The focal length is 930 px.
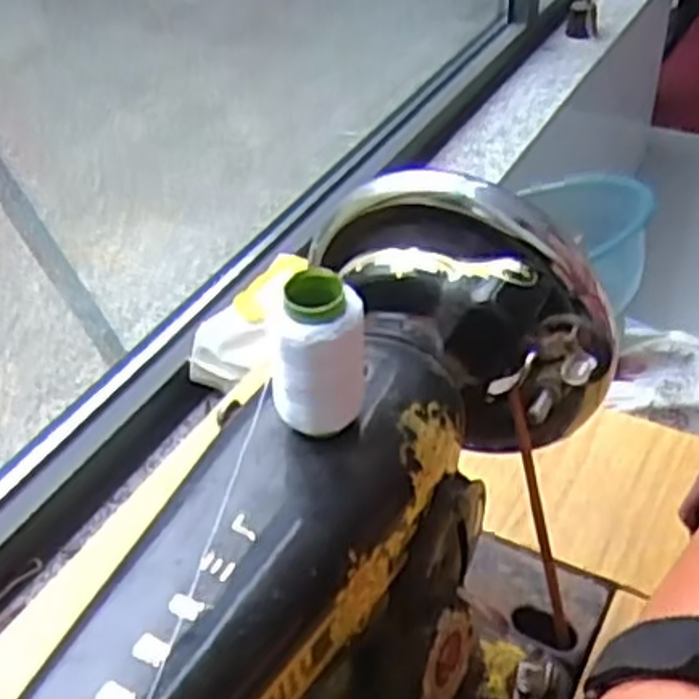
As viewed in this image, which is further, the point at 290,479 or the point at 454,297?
the point at 454,297

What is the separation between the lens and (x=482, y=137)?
135.4cm

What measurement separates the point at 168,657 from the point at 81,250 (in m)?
2.256

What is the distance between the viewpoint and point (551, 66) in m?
1.531

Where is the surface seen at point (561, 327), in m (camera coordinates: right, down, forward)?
(0.077, -0.008, 0.341)

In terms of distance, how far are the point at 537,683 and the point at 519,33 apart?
127.9 centimetres

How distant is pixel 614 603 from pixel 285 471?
242 millimetres

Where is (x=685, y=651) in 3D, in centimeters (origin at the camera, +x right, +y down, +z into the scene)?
(8.5, 7.6, 23.9)

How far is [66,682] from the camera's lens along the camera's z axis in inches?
9.57

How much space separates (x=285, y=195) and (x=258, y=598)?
7.512 feet

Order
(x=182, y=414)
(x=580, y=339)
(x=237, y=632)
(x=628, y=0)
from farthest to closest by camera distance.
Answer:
(x=628, y=0) → (x=182, y=414) → (x=580, y=339) → (x=237, y=632)

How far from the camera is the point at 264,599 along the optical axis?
25.9 centimetres

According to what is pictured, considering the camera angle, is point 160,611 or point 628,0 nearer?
point 160,611

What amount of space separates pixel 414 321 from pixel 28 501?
575 mm

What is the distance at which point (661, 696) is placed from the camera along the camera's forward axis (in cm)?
23.8

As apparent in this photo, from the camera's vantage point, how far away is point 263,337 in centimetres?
90.4

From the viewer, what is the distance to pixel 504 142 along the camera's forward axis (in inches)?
53.28

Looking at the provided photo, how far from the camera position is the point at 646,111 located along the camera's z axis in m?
2.278

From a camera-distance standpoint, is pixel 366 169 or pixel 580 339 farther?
pixel 366 169

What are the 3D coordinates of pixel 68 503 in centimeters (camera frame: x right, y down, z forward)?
(-25.2, 13.8, 82.7)

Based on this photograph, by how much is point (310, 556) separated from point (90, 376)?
1.815 m

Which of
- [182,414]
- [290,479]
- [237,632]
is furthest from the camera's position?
[182,414]

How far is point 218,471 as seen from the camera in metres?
0.292
